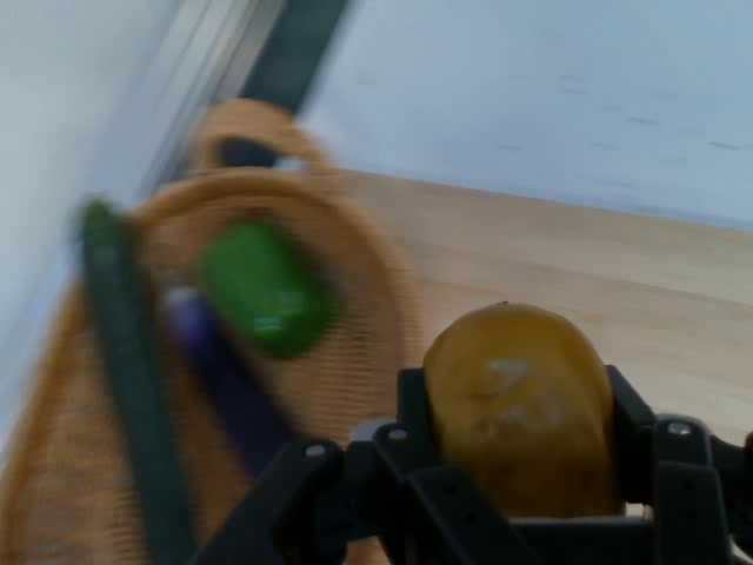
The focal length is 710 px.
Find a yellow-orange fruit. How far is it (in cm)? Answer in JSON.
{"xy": [521, 405], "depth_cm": 14.5}
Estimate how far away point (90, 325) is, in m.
0.43
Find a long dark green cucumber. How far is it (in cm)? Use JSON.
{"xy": [131, 377], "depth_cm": 42.0}
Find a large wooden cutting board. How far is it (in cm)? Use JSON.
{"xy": [564, 259], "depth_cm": 46.4}
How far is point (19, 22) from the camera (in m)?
0.59
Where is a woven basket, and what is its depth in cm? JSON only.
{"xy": [353, 252], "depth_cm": 45.7}
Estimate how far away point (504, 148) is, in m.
0.51
